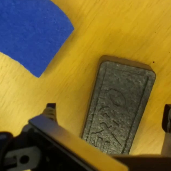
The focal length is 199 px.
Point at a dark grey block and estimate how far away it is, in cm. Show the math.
Location: (115, 105)
Edge pixels: (91, 98), (141, 116)
Span in pixels = √((141 − 91)² + (116 − 98)²) = 53 px
Real span ≈ 5.0 cm
Depth = focal length × real span ÷ span in pixels = 199 × 5.0 ÷ 53 = 18.8 cm
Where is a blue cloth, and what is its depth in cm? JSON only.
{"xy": [12, 21], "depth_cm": 17.9}
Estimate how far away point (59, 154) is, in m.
0.09
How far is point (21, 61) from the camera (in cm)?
19.5
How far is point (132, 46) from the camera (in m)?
0.20
